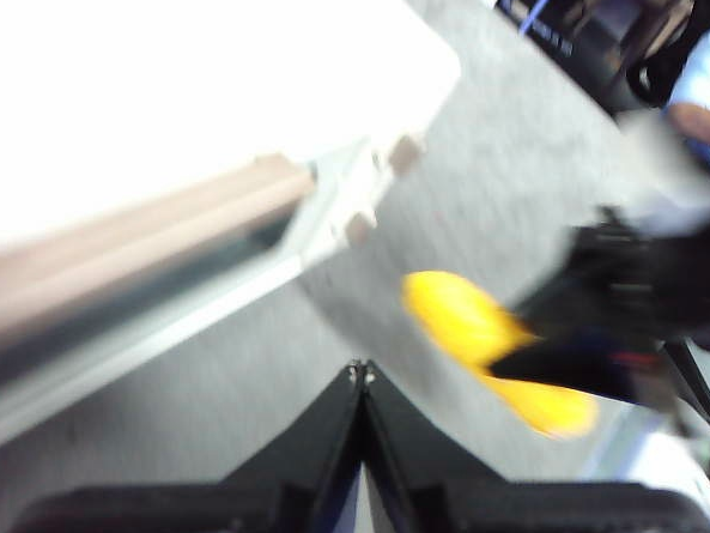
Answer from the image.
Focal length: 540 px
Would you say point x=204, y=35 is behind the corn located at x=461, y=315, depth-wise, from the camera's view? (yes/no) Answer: no
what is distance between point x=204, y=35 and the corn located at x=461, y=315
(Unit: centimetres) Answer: That's roughly 19.0 centimetres.
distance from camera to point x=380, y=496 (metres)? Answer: Around 0.099 metres.
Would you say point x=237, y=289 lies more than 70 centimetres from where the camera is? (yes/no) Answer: no
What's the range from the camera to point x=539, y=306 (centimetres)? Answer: Around 29.0 centimetres.
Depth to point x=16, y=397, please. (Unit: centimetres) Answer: I'd say 26.6 centimetres.
